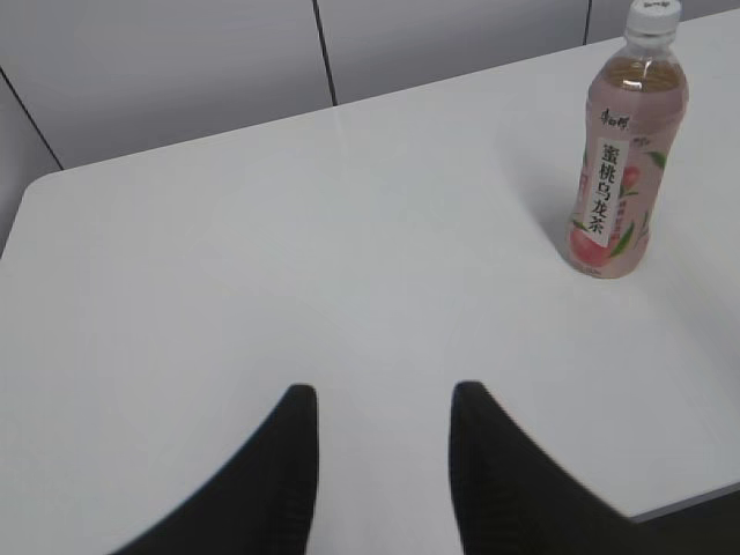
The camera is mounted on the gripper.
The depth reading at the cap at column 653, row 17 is 13.8 in.
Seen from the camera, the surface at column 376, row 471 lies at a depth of 15.3 in.
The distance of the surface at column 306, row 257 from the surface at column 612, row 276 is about 10.8 in.
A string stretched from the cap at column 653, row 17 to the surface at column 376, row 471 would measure 13.4 in.
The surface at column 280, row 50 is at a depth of 31.4 in.
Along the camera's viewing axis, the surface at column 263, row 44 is 31.0 in out.
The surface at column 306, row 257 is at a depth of 21.8 in.
